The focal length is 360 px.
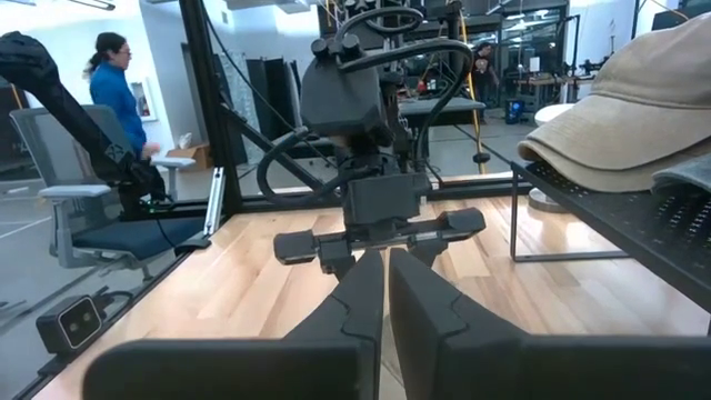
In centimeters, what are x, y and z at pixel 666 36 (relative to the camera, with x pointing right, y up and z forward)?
(28.8, 15.4, 32.7)

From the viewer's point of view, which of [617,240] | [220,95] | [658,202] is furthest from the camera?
[220,95]

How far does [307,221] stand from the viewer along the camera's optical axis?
720mm

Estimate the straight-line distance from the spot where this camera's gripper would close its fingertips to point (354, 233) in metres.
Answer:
0.20

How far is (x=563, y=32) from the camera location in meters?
3.97

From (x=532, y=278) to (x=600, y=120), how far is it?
0.669 ft

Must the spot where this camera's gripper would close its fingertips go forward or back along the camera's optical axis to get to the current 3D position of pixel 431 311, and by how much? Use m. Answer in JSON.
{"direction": "back", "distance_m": 0.041}

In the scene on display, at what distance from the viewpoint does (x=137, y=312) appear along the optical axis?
45.9 cm

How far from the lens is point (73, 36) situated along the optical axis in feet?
11.74

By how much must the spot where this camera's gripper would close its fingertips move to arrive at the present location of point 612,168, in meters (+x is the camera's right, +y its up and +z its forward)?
(0.221, 0.050, 0.209)

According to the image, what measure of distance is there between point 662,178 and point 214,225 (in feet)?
2.20

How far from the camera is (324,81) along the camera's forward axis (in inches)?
10.54

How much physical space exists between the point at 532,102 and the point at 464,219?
14.840 ft

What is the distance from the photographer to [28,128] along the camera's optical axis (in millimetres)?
1597

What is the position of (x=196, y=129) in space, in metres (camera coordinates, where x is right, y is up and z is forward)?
(-2.077, 0.989, 4.783)

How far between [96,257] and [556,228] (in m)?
1.80

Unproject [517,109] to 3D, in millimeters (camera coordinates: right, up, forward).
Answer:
(1938, 1107, 4211)

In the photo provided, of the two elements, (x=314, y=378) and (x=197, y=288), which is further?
(x=197, y=288)

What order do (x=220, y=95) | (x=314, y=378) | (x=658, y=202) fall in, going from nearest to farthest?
(x=314, y=378) < (x=658, y=202) < (x=220, y=95)

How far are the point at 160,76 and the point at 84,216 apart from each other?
3230 mm

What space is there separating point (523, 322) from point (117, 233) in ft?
5.56

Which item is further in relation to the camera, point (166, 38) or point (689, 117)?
point (166, 38)

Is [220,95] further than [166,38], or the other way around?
[166,38]

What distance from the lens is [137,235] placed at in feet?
5.02

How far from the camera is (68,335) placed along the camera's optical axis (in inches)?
14.74

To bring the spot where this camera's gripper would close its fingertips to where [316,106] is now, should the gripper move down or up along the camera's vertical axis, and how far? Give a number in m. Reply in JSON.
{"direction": "up", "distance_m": 0.090}

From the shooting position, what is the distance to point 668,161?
30.8 centimetres
